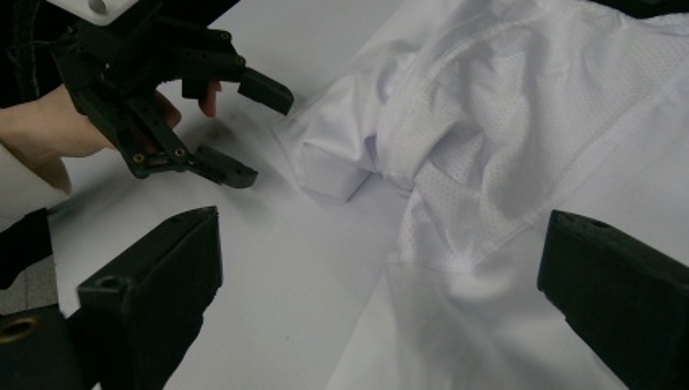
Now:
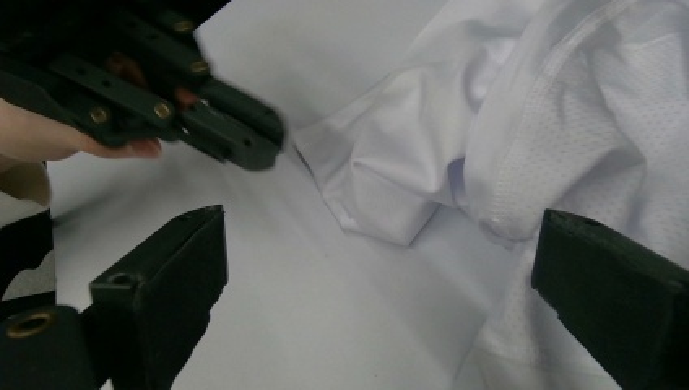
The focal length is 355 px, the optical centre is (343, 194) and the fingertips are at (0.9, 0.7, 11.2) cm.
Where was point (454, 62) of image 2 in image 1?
[376, 69]
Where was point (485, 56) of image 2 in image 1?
[395, 65]
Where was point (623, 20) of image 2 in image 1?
[495, 41]
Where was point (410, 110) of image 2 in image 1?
[346, 105]
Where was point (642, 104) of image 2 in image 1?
[497, 98]
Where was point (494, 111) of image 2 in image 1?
[395, 102]
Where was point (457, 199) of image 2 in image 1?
[375, 165]
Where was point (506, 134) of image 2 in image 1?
[400, 116]
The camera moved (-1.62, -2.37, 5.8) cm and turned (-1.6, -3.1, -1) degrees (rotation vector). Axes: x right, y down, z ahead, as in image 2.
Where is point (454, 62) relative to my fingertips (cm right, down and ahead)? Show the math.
In image 1: (376, 69)
Lens distortion: small
Without the rotation = (376, 69) rotated by (1.6, 3.1, 1) degrees = (398, 58)
Parallax in x = 398 − 454 = -56 px
Pixels from centre = 398 − 343 = 55 px
Depth = (focal length × move right − pixels from centre × move ahead) ÷ parallax = (355 × (-1.62) − 55 × 5.8) ÷ (-56) = (-575.1 − 319) ÷ (-56) = -894.1 ÷ (-56) = 16.0 cm
Right of the camera = (x − centre x) × depth ÷ focal length = (454 − 343) × 16.0 ÷ 355 = 5.0 cm
Down from the camera = (y − centre y) × depth ÷ focal length = (62 − 194) × 16.0 ÷ 355 = -5.9 cm
From the fingertips = (right, down, depth) − fingertips = (5.0, -5.9, 16.0) − (0.9, 0.7, 11.2) = (4.1, -6.6, 4.8) cm
Would the fingertips close on that exact spot? no
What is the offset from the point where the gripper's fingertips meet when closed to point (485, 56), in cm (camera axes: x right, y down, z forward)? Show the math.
In image 1: (395, 65)
Lens distortion: small
Without the rotation = (395, 65) rotated by (1.6, 3.1, 1) degrees = (418, 53)
Parallax in x = 418 − 485 = -67 px
Pixels from centre = 418 − 343 = 75 px
Depth = (focal length × move right − pixels from centre × move ahead) ÷ parallax = (355 × (-1.62) − 75 × 5.8) ÷ (-67) = (-575.1 − 435) ÷ (-67) = -1010.1 ÷ (-67) = 15.1 cm
Right of the camera = (x − centre x) × depth ÷ focal length = (485 − 343) × 15.1 ÷ 355 = 6.0 cm
Down from the camera = (y − centre y) × depth ÷ focal length = (56 − 194) × 15.1 ÷ 355 = -5.9 cm
From the fingertips = (right, down, depth) − fingertips = (6.0, -5.9, 15.1) − (0.9, 0.7, 11.2) = (5.1, -6.6, 3.9) cm
Would the fingertips close on that exact spot? no
